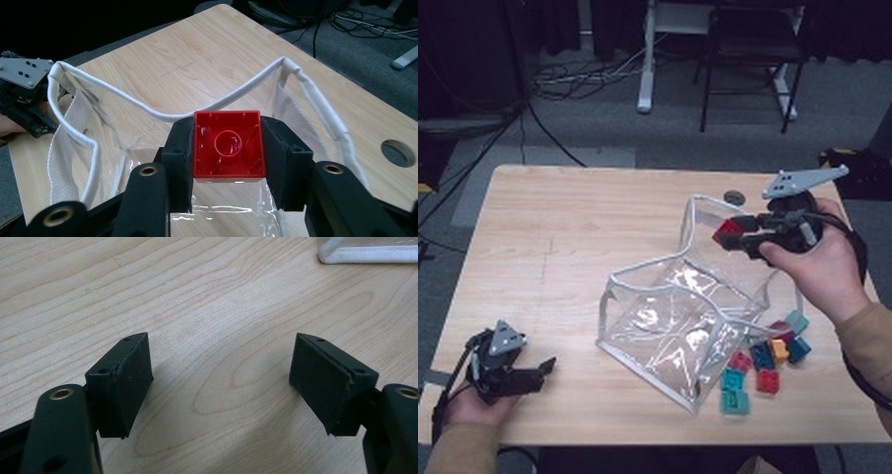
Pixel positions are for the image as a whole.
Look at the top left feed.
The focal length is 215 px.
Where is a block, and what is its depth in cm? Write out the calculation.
Position in the image: (227, 144)
Opposite edges: (229, 111), (229, 177)
Span in the image = 177 - 111 = 66 px
Actual span: about 3.0 cm
Distance = focal length * actual span / span in the image = 215 * 3.0 / 66 = 9.8 cm
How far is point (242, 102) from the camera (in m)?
0.413
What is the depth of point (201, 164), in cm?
9.7
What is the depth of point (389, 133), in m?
0.365
